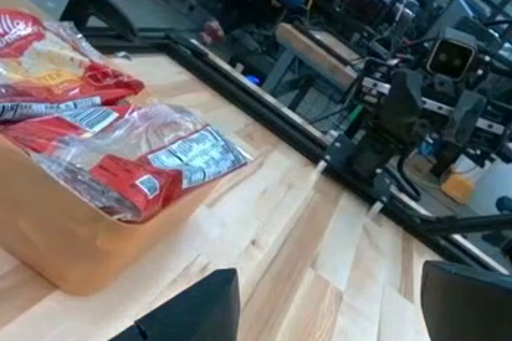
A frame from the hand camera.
Robot, how far are your fingertips from the popcorn bag at (127, 153)? Roughly is fine.
=> 22 centimeters.
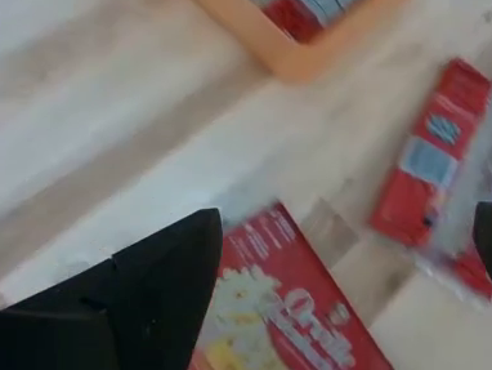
Robot, how far are your fingertips from the popcorn bag at (473, 160)? Roughly is fine.
=> 25 centimeters.
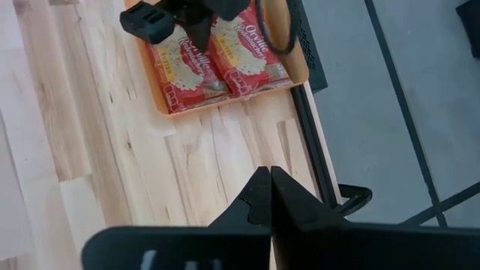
Robot, how far are your fingertips from the popcorn bag at (193, 87)? Roughly is fine.
=> 28 centimeters.
